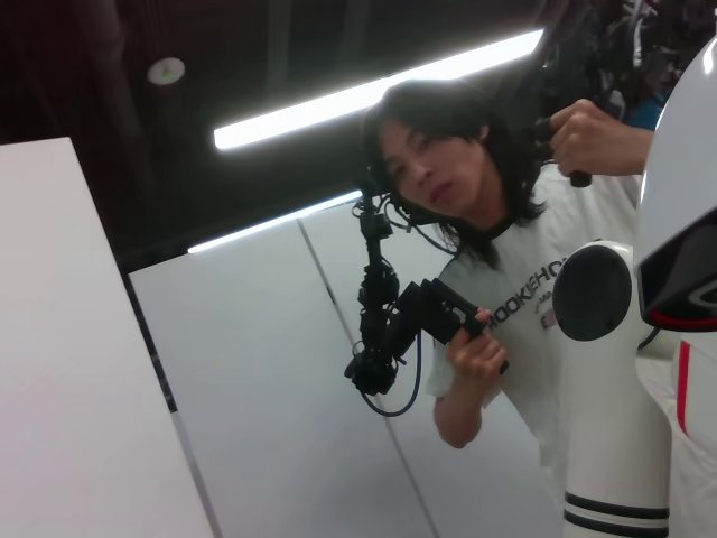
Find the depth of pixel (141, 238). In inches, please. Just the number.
200.5
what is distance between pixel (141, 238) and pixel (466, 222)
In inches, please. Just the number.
171.9
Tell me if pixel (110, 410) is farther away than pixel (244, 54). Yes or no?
no
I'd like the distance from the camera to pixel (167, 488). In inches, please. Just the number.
32.5
